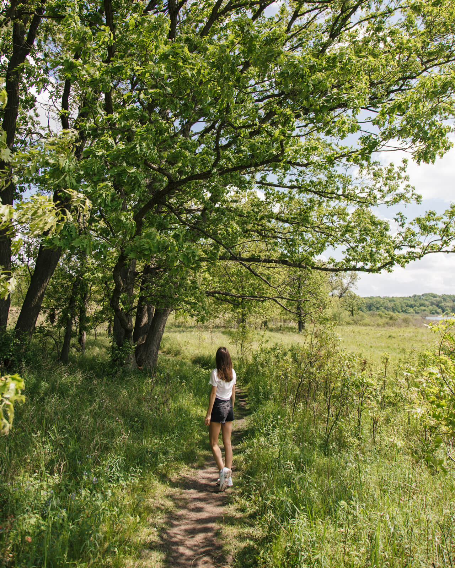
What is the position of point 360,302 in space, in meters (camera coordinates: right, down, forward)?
(28.47, 3.99, 66.56)

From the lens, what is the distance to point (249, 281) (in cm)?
1184

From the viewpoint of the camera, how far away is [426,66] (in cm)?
824

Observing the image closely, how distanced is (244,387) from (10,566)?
31.7 ft

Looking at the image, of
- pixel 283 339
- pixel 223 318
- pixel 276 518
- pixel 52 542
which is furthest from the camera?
pixel 283 339

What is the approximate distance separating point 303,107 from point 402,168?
5.04 metres

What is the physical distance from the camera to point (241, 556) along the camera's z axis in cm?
347

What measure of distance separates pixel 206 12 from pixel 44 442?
32.7ft

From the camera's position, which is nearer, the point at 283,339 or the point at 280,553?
the point at 280,553

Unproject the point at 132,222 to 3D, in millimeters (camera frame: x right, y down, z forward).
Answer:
(-1543, -1007, 5051)

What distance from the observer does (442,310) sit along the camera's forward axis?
4504 millimetres

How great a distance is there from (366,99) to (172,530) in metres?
8.75

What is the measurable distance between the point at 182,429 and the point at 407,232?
303 inches

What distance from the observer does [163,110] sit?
25.1 feet

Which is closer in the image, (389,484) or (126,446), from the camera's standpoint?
(389,484)

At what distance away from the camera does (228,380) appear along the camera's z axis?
17.2 feet

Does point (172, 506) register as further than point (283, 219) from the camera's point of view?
No

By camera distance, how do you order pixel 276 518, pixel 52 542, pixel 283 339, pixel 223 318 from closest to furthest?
pixel 52 542, pixel 276 518, pixel 223 318, pixel 283 339

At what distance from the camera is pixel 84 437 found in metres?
4.75

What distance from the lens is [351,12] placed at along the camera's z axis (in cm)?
758

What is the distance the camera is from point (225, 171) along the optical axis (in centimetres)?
615

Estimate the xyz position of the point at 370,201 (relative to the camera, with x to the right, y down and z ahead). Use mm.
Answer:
(3973, -2301, 8664)

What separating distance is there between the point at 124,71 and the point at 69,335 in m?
9.13
